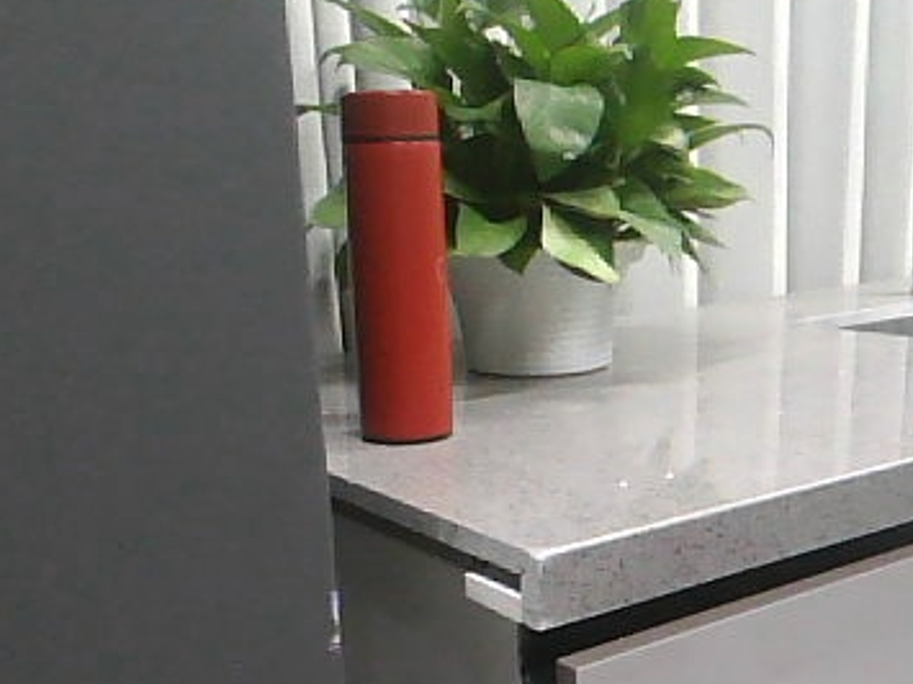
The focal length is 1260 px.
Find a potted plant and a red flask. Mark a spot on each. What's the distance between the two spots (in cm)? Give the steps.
Potted plant: pixel (536, 155), depth ≈ 100.3 cm
Red flask: pixel (399, 263), depth ≈ 87.5 cm
Difference across the image ≈ 14.7 cm
Depth difference = 100.3 - 87.5 = 12.8 cm
Distance = √(difference across the image² + depth difference²) = √(14.7² + 12.8²) = 19.5 cm
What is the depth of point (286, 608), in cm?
53.7
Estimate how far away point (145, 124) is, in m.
0.463
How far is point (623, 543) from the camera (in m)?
0.702
